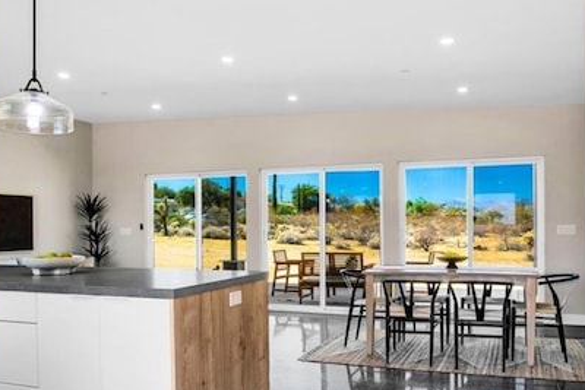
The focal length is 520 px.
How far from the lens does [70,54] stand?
5026 mm

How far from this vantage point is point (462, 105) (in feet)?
21.9

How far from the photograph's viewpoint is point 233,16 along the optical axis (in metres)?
4.02

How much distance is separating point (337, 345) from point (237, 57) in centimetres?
297

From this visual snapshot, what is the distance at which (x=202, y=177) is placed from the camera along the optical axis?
8066mm

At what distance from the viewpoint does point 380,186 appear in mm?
7117

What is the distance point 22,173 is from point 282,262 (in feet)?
12.2

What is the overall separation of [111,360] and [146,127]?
247 inches

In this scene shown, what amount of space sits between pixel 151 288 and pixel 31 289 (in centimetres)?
70

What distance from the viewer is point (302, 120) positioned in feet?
24.6

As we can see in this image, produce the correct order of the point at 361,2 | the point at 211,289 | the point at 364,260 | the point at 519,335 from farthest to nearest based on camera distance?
the point at 364,260
the point at 519,335
the point at 361,2
the point at 211,289

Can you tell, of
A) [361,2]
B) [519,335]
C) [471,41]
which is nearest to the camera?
[361,2]

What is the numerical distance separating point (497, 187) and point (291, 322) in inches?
128

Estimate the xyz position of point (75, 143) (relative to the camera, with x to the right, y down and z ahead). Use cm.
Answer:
(-327, -76, 822)

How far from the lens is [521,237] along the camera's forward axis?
6596 millimetres

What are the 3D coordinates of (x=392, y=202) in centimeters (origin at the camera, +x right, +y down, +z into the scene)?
(139, 11, 705)

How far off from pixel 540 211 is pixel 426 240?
1.52 metres

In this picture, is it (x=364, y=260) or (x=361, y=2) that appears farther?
(x=364, y=260)

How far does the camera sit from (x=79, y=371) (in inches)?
99.3

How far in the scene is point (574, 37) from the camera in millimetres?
4239

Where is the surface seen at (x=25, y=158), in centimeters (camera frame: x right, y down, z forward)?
(-357, -47, 735)

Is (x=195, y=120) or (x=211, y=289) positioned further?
(x=195, y=120)

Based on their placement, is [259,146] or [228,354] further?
[259,146]
